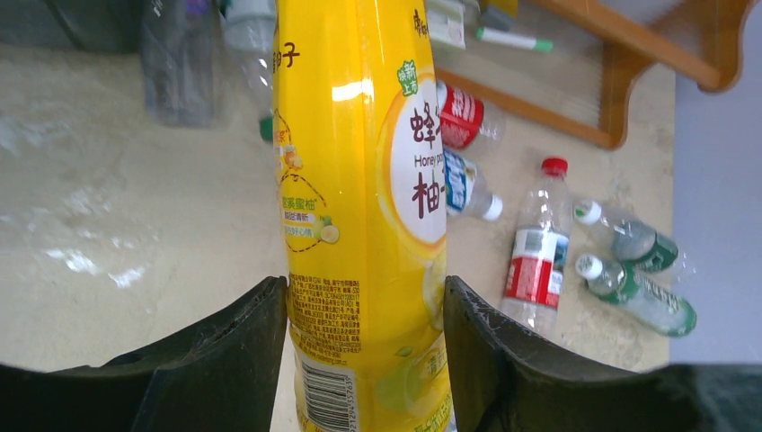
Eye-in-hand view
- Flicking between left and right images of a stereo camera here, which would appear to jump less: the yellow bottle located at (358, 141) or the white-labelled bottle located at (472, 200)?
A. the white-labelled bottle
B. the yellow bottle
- A
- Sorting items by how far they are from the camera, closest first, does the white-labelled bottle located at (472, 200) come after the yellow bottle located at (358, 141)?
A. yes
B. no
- A
